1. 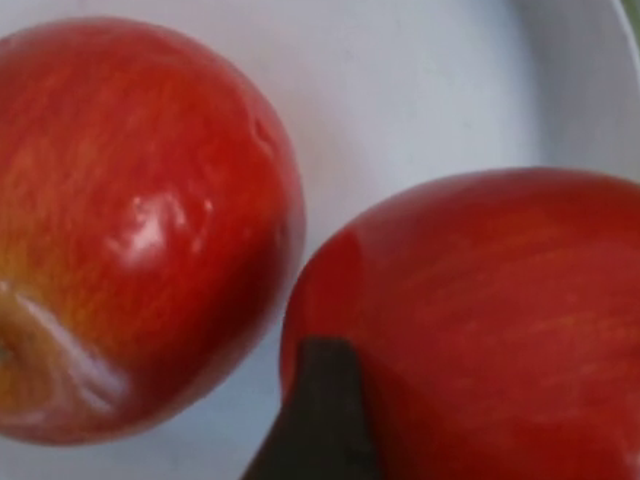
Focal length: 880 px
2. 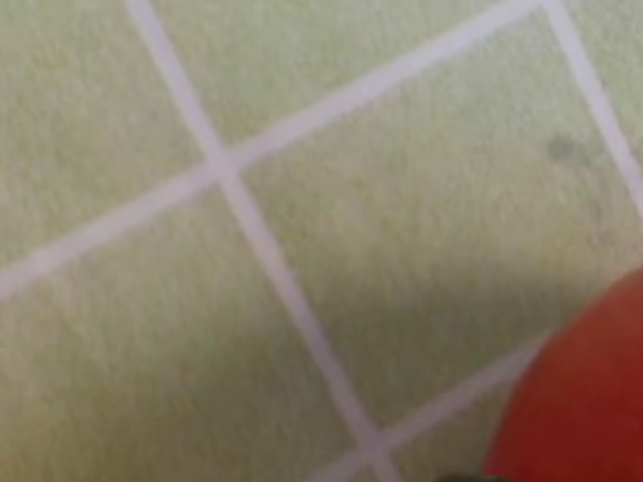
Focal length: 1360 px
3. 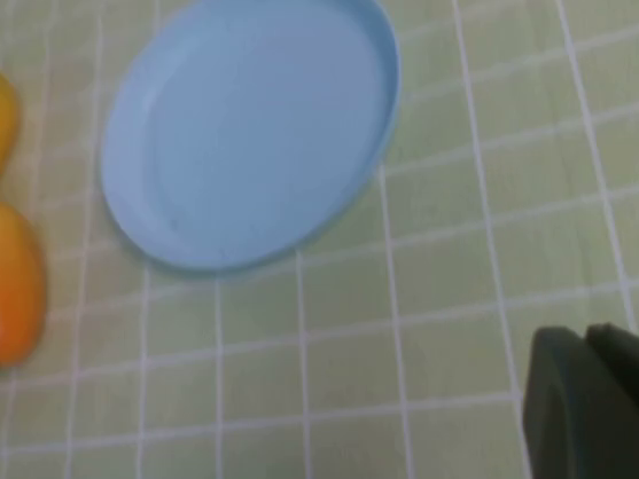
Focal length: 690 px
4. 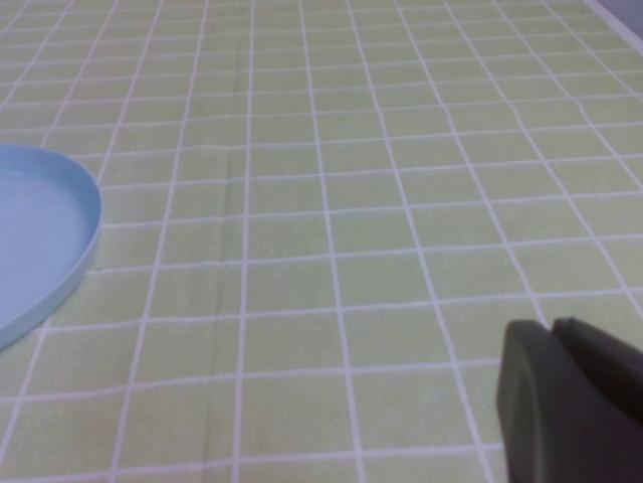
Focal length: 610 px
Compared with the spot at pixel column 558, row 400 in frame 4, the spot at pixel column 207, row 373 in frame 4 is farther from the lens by 20 centimeters.
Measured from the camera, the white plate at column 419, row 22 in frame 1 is 20 centimeters away.
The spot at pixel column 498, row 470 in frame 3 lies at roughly 29 centimeters from the camera.
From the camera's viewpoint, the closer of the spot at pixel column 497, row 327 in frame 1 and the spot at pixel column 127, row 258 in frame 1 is the spot at pixel column 497, row 327 in frame 1.
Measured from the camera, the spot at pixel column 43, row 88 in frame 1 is 14 centimeters away.
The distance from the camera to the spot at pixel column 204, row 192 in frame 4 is 41 centimeters.
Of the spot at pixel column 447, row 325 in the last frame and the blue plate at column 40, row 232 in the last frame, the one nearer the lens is the spot at pixel column 447, row 325 in the last frame.
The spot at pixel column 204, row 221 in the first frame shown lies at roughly 15 centimeters from the camera.
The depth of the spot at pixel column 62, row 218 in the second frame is 16 centimeters.
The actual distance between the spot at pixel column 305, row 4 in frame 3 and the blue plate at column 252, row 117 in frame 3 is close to 8 centimeters.
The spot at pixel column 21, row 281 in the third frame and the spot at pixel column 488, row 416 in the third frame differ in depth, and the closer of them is the spot at pixel column 488, row 416 in the third frame.
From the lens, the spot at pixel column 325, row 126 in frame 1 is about 21 centimeters away.
